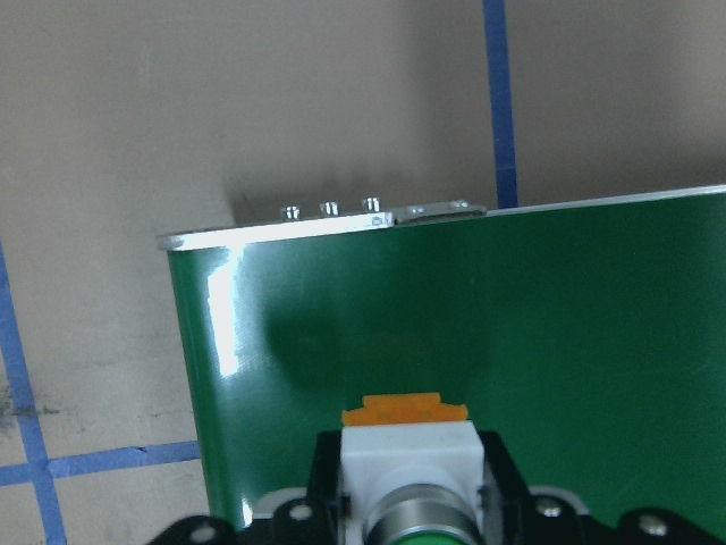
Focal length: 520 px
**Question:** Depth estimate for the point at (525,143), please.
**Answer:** ~10 in.

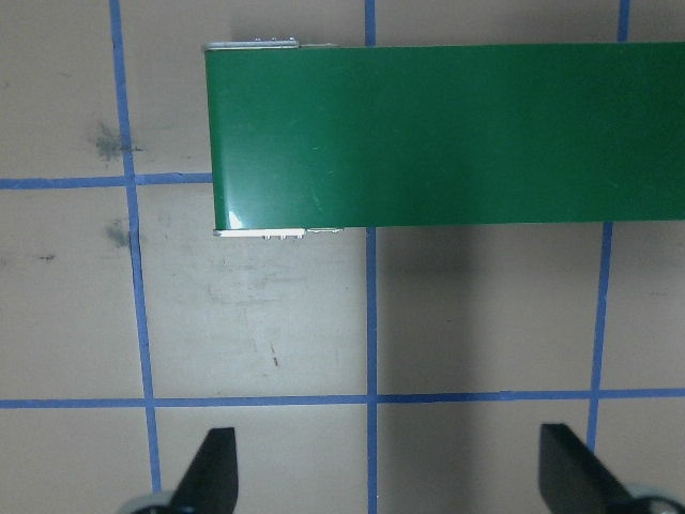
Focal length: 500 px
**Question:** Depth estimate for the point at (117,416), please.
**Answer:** ~21 in.

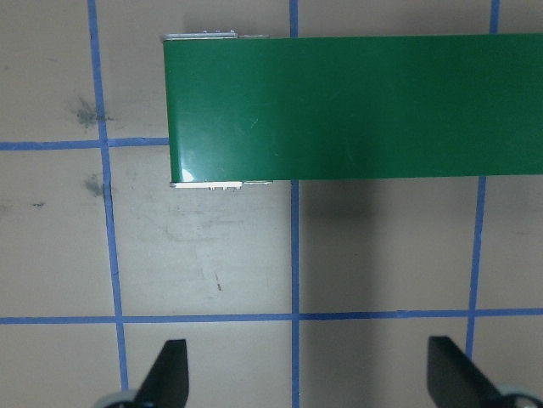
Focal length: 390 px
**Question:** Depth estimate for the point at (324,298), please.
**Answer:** ~21 in.

